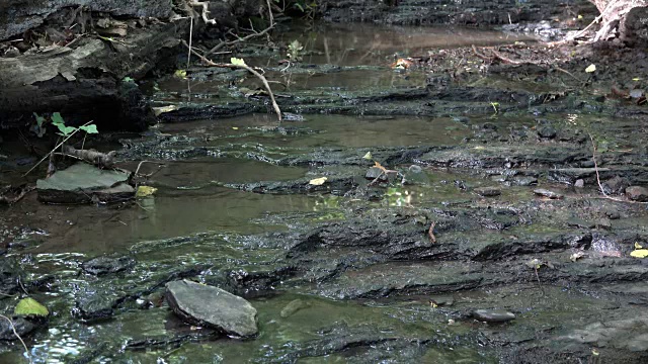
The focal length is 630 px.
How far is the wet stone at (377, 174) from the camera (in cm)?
477.9
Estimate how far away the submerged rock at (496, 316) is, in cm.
314.6
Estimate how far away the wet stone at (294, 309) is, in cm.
322.5
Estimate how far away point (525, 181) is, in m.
4.844
